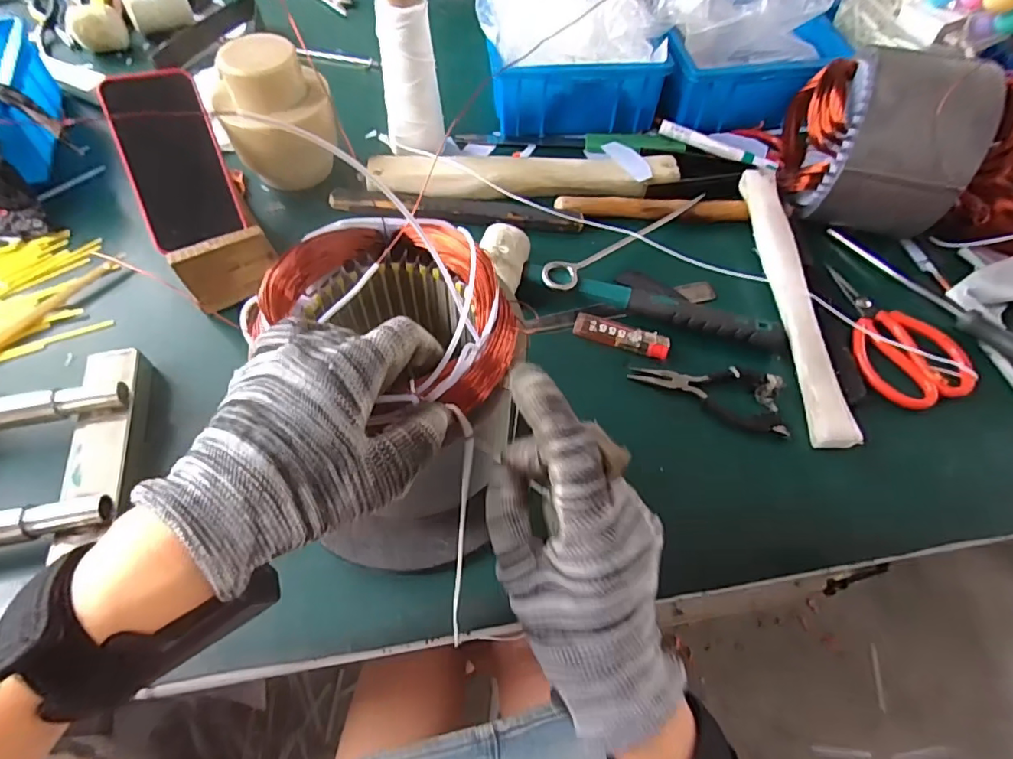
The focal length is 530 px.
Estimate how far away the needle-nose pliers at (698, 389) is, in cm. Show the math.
Edges: (627, 373), (778, 408)
Actual size across the view ≈ 13.3 cm
Size in pixels = √((778 - 627)² + (408 - 373)²) = 155 px
Depth = focal length × actual size / size in pixels = 530 × 13.3 / 155 = 45.5 cm
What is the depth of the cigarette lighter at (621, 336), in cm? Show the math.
Edges: (574, 322), (669, 350)
Actual size across the view ≈ 9.1 cm
Size in pixels = √((669 - 574)² + (350 - 322)²) = 99 px
Depth = focal length × actual size / size in pixels = 530 × 9.1 / 99 = 48.7 cm
